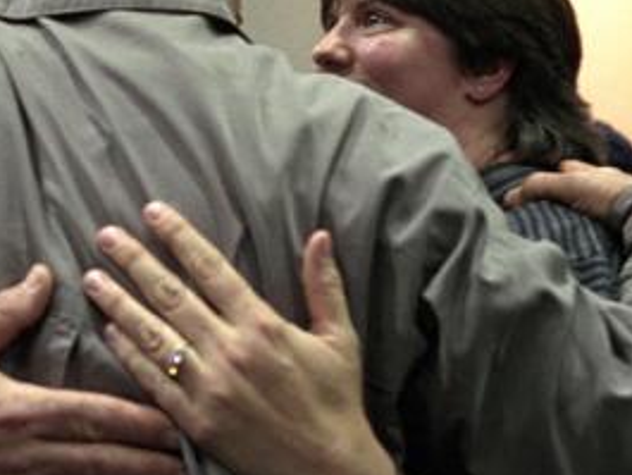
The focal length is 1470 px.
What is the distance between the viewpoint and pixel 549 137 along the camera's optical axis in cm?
186

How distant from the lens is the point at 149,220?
3.76 feet

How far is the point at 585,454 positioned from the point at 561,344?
0.09 meters

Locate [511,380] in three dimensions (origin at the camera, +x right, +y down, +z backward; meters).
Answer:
(0.15, 0.11, -1.15)

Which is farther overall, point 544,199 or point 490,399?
point 544,199

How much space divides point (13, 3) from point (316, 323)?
41 cm

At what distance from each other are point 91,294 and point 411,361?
27 cm

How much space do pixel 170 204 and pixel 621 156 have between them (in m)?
1.20

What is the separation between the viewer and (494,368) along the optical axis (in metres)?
1.15

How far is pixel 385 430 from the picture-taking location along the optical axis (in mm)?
1223

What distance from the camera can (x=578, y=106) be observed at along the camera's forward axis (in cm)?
195

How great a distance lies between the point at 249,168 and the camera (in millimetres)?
1174

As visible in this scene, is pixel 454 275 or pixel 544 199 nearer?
pixel 454 275

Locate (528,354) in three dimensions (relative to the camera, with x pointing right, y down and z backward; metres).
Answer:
(0.16, 0.09, -1.15)

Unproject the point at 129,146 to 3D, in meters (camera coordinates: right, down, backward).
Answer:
(-0.15, -0.07, -1.18)

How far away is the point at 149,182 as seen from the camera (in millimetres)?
1169

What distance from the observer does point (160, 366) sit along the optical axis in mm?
1113

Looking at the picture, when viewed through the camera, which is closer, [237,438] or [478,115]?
[237,438]

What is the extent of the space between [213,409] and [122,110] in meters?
0.26

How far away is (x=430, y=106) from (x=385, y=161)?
72cm

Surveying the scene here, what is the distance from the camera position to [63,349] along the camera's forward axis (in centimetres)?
113
